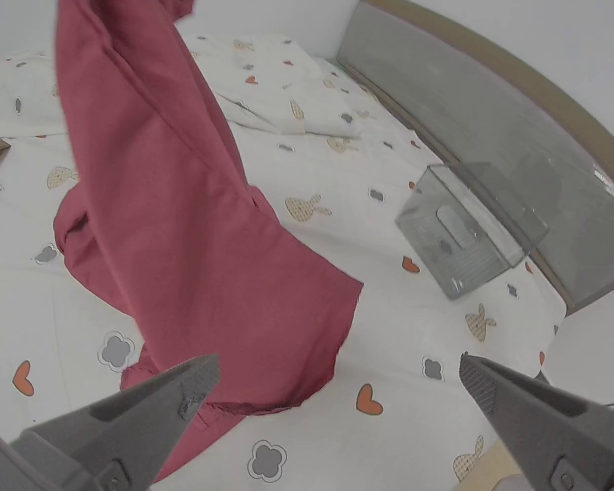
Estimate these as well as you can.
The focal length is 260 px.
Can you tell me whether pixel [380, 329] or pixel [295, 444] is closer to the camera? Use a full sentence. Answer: In the comparison between pixel [380, 329] and pixel [295, 444], the closer to the camera is pixel [295, 444].
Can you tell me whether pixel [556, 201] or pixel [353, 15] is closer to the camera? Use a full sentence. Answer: In the comparison between pixel [556, 201] and pixel [353, 15], the closer to the camera is pixel [556, 201].
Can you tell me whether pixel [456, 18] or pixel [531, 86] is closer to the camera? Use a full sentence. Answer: In the comparison between pixel [456, 18] and pixel [531, 86], the closer to the camera is pixel [531, 86].
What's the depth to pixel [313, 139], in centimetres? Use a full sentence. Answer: The distance from the camera to pixel [313, 139] comes out to 61.6 cm.
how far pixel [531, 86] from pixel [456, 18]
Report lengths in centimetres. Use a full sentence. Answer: Pixel [531, 86] and pixel [456, 18] sit about 45.1 cm from each other.
